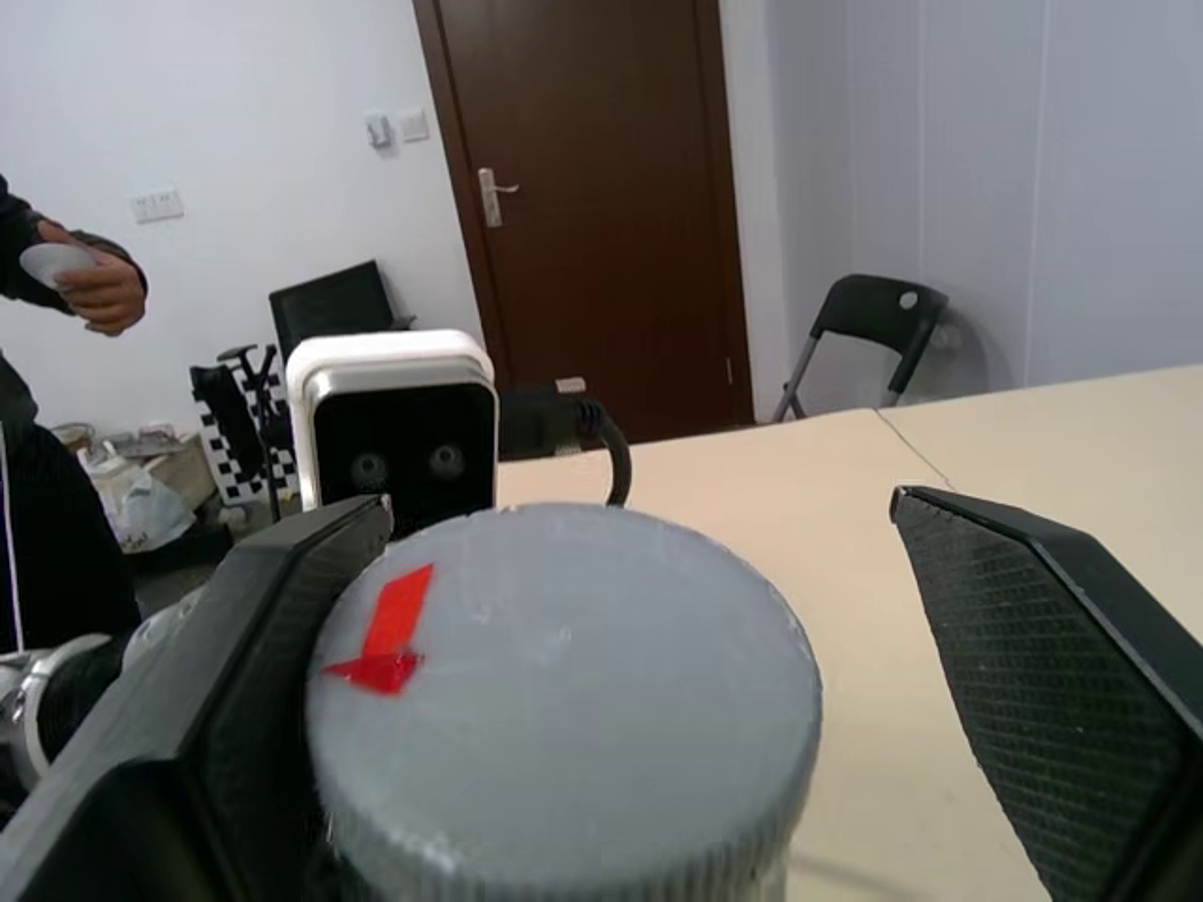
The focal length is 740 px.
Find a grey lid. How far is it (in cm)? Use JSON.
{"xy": [598, 733], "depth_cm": 6.3}
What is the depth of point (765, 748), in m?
0.063
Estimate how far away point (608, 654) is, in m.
0.068
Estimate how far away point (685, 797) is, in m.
0.059
